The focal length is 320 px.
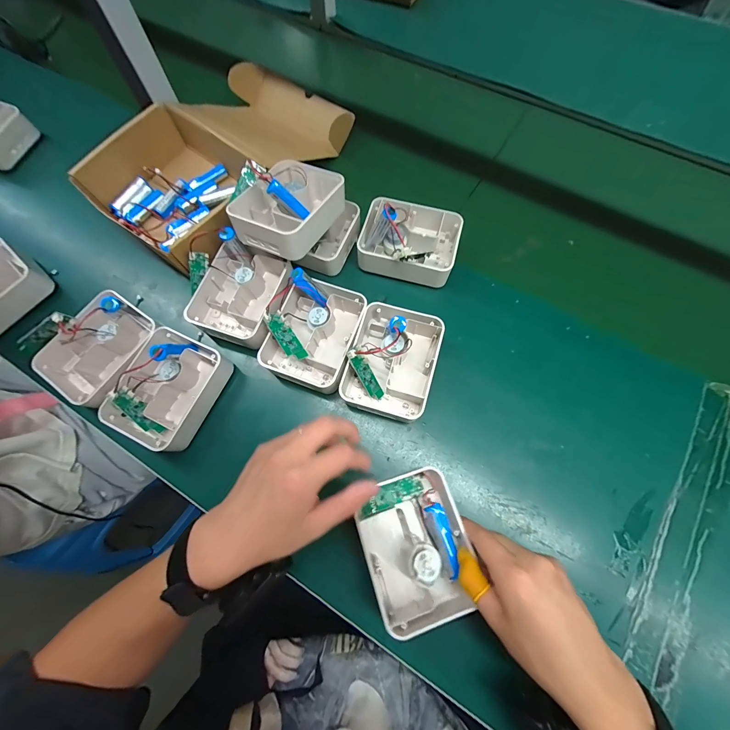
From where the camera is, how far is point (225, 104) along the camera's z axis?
0.54 metres

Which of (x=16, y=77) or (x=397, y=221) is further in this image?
(x=16, y=77)

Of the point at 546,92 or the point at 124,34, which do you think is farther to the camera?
the point at 546,92

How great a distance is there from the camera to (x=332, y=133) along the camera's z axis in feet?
1.65

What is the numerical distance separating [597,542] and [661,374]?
0.732 ft

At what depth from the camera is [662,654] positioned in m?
0.31

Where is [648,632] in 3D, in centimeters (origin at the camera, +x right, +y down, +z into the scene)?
(28.0, 26.4, 31.3)

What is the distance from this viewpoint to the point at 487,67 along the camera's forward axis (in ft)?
2.35

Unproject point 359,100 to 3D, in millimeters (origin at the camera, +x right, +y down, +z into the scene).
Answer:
(-12, -623, 748)

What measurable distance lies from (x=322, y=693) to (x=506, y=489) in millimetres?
294

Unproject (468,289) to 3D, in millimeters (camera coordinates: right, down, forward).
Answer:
(144, -104, 439)

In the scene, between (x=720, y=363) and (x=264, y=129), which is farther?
(x=264, y=129)

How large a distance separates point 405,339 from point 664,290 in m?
0.38

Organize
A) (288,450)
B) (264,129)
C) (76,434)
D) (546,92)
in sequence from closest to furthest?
(288,450) → (76,434) → (264,129) → (546,92)

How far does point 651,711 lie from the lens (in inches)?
8.86

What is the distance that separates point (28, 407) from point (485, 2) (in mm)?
1154

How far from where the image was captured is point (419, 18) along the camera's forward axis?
69.3cm

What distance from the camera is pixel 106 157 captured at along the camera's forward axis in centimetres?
44.1

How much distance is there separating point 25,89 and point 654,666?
1209 mm

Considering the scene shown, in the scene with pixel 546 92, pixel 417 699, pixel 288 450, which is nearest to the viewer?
pixel 288 450

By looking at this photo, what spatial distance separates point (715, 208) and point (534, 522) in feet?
2.40

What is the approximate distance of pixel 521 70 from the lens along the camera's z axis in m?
0.70

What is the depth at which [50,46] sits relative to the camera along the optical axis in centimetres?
60.5
